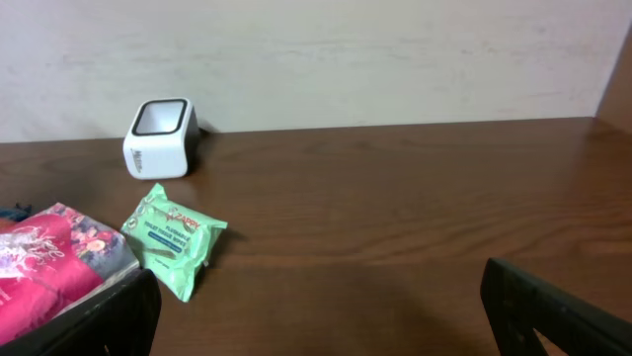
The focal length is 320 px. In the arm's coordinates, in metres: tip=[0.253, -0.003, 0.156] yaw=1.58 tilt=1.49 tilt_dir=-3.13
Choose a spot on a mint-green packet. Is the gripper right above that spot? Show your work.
Mint-green packet: at (172, 232)
Spot straight below the gripper: below the image
Offset right in the image ≈ -0.143 m
Offset up in the image ≈ 0.178 m
Image right, in the arm's axes = (cos(yaw), sin(yaw)) = (cos(1.58), sin(1.58)) = (-0.009, 1.000)
Image up, in the arm's axes = (-sin(yaw), cos(yaw)) = (-1.000, -0.009)
Move = offset right × image right + offset up × image up = -0.143 × (-0.009, 1.000) + 0.178 × (-1.000, -0.009) = (-0.177, -0.145) m
Goal = tip + move = (0.253, -0.003) + (-0.177, -0.145) = (0.076, -0.148) m
Distance to move = √((-0.177)² + (-0.145)²) = 0.229 m
Lined up (within 0.02 m)? 0.229 ≥ 0.02, so no
